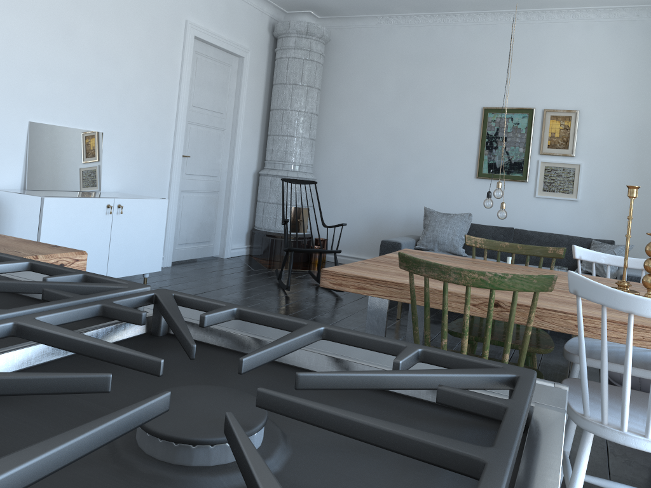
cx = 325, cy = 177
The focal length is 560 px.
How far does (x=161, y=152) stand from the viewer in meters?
5.42

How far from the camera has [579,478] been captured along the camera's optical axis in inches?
61.8

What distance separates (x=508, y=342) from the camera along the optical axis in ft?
5.32

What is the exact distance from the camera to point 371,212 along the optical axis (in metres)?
6.90

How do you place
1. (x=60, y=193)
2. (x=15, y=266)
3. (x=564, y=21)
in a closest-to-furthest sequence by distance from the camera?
1. (x=15, y=266)
2. (x=564, y=21)
3. (x=60, y=193)

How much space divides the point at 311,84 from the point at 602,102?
128 inches

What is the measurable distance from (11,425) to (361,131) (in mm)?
6766

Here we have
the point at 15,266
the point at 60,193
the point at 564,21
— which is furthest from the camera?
the point at 60,193

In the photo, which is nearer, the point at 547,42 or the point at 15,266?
the point at 15,266

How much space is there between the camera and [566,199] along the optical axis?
19.6ft

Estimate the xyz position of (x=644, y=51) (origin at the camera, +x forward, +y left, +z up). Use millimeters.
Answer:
(5743, -3271, 1288)

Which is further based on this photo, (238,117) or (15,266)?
(238,117)

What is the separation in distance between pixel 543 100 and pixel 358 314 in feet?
11.0

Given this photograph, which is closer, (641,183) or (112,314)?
(112,314)

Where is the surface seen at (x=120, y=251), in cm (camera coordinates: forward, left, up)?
(430, 157, -57)

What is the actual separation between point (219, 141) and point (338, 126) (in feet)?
5.24

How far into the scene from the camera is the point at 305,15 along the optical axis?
23.3ft

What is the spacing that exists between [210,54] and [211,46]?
92 millimetres

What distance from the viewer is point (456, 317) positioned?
4631 millimetres

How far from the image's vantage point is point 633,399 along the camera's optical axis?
5.73 feet

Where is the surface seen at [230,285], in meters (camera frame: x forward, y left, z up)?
(5.01, 0.85, -0.97)

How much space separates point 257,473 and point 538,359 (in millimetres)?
3874

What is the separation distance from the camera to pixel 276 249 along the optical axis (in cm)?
667
